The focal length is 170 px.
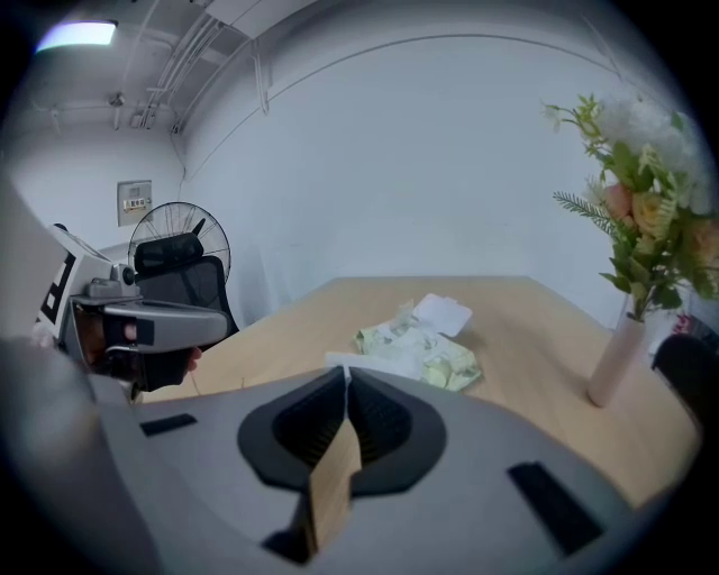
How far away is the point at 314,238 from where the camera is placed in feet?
3.224

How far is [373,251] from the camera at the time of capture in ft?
2.823

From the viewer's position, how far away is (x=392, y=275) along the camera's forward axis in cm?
85.6

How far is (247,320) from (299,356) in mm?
1671

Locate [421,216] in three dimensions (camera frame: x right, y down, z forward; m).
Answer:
(0.313, -0.324, 0.717)

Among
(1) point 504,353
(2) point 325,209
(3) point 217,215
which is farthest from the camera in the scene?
(3) point 217,215

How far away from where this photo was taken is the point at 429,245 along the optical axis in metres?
0.742

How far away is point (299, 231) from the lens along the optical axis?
101.0 cm

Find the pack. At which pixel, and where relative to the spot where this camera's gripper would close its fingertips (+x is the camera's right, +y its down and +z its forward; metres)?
(421, 347), offset (0.097, 0.028, 0.102)

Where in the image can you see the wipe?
(357, 363)

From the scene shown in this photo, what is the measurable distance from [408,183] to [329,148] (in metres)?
0.479

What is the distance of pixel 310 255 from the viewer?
1.028 metres

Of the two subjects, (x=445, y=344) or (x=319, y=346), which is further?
(x=319, y=346)

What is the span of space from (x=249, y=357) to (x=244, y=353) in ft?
0.104

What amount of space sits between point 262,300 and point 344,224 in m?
1.024

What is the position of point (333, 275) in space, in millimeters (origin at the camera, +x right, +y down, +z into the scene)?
(-125, -64, 1005)

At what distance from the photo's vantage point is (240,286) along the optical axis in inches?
58.77

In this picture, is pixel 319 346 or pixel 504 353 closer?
pixel 504 353

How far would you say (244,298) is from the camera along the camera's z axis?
4.991 feet
